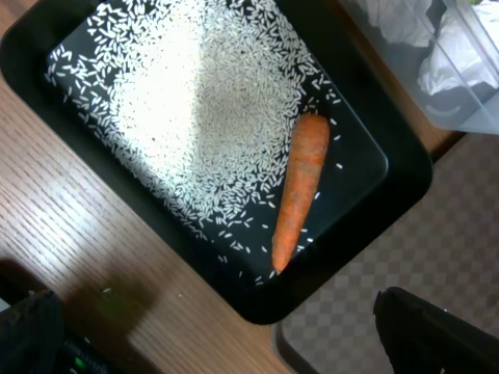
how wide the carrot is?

About 2.3 cm.

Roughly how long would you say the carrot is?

About 12.2 cm.

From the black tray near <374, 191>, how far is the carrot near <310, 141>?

About 8.8 cm.

